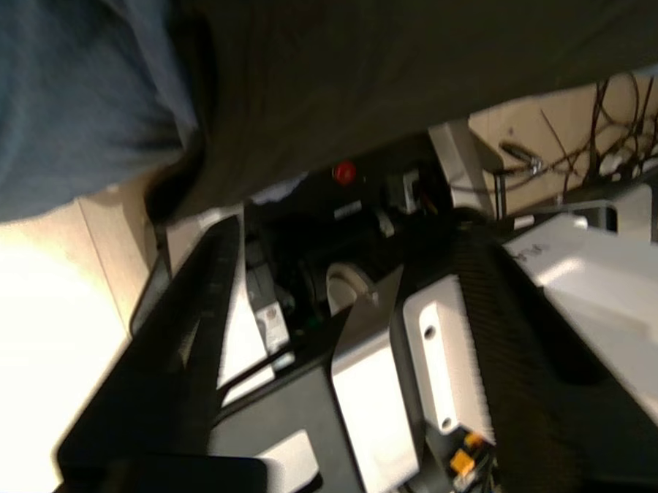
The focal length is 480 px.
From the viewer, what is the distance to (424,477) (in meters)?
0.395

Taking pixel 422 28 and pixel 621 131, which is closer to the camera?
pixel 422 28

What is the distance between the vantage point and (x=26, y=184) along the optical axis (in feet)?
0.563

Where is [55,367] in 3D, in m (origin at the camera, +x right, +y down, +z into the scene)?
(-0.411, 0.182, 0.694)

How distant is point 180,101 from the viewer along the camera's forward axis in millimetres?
148

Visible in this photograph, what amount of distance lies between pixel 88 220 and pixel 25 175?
0.532 metres

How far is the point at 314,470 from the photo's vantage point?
1.124 feet

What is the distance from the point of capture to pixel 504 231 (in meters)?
0.421

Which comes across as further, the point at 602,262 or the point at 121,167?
the point at 602,262

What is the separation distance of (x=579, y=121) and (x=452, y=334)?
947mm

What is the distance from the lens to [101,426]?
0.073 m

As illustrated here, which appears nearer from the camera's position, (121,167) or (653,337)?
(121,167)

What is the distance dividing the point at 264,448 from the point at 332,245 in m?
0.339

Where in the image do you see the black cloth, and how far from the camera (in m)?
[353,75], 0.172 m

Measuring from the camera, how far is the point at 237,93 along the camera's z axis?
0.500 ft

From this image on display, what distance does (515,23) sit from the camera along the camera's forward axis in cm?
20.9

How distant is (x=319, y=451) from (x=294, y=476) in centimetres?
2.5

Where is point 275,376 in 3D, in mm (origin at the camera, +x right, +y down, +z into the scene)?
(-36, 86, 314)
